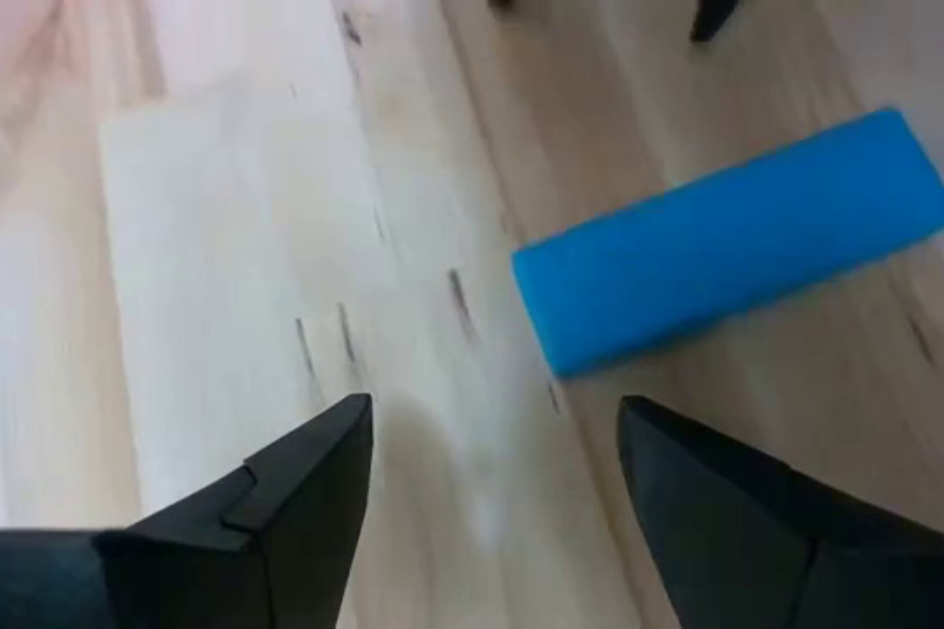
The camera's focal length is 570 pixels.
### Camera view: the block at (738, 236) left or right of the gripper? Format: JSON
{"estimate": "right"}

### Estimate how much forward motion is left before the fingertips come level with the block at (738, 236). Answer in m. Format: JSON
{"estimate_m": 0.010}

